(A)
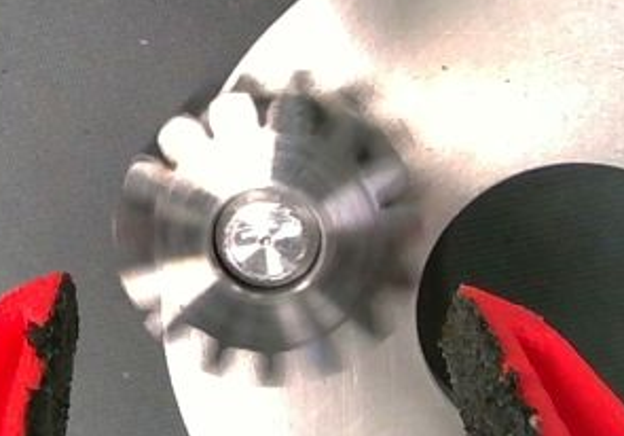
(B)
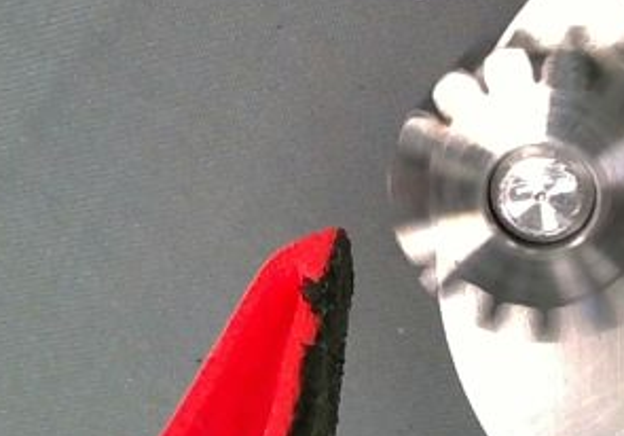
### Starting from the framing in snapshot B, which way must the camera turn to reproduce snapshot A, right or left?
Right.

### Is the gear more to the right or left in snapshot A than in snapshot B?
Left.

